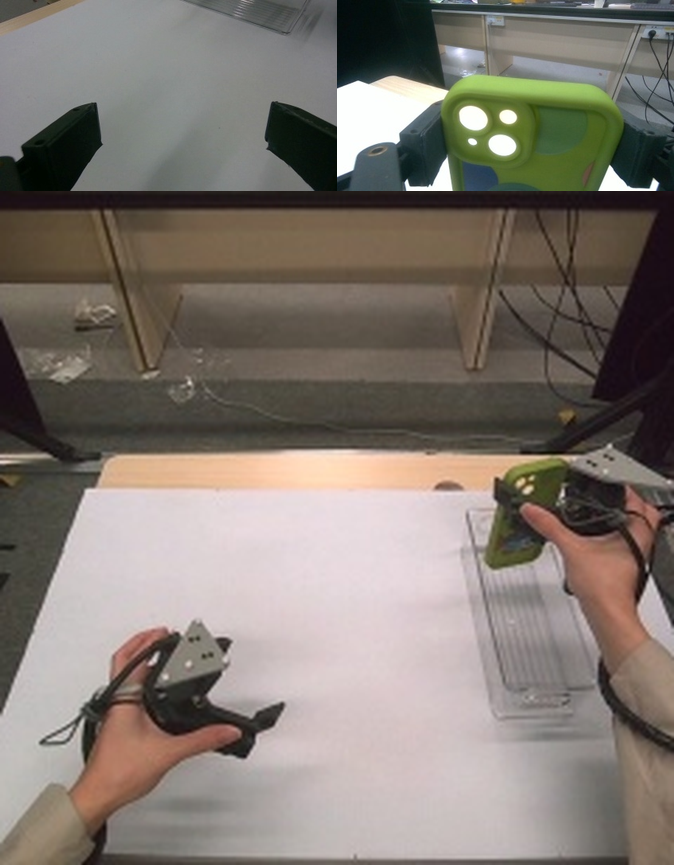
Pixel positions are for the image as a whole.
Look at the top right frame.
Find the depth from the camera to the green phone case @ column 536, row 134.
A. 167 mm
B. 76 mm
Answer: B
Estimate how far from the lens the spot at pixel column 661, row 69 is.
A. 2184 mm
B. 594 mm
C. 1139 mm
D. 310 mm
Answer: C
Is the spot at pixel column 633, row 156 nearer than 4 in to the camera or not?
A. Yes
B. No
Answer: A
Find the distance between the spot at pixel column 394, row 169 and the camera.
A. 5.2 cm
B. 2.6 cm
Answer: A
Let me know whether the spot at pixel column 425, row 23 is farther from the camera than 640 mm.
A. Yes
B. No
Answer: A
